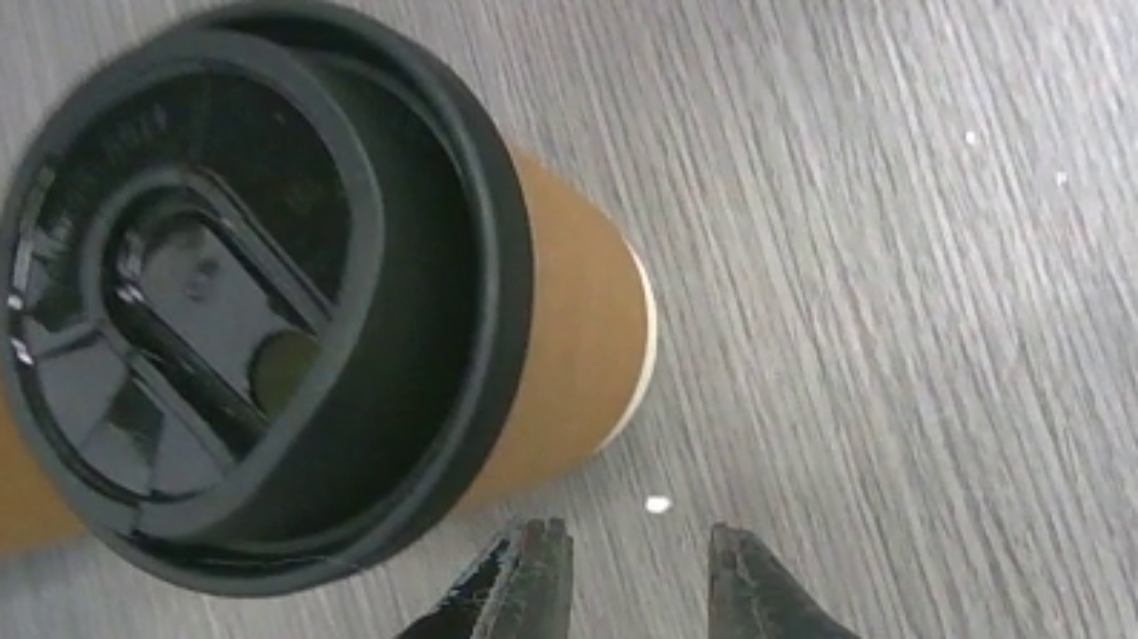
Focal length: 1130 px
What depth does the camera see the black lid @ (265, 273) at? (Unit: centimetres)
About 14.8 centimetres.
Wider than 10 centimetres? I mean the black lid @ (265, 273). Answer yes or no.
No.
